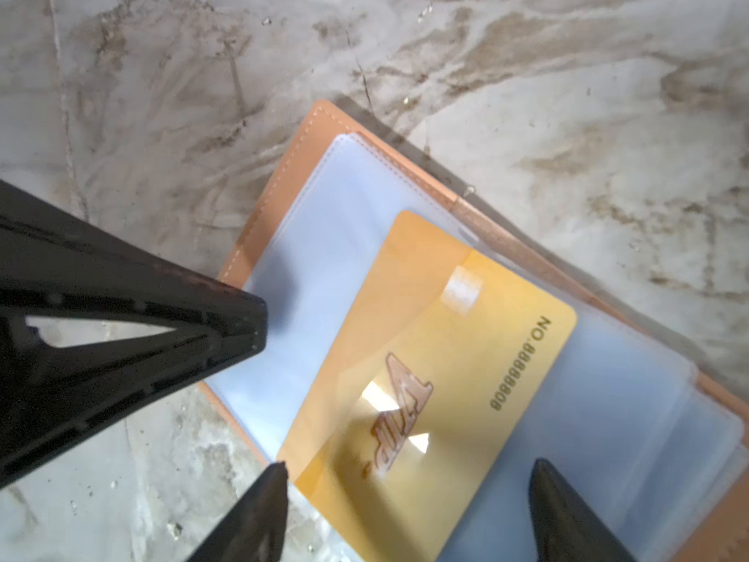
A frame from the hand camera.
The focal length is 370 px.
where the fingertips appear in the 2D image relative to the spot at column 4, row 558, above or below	Above
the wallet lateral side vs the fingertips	Right
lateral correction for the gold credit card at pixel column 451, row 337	Right
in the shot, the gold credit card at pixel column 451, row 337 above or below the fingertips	Above
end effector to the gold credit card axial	18mm
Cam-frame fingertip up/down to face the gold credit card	Up
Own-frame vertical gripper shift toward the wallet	Up
